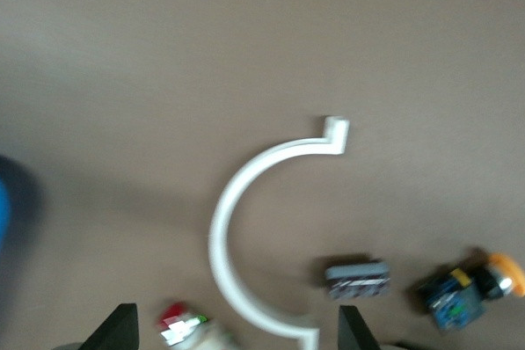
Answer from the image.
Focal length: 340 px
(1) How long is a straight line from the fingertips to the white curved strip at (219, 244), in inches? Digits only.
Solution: 3.9
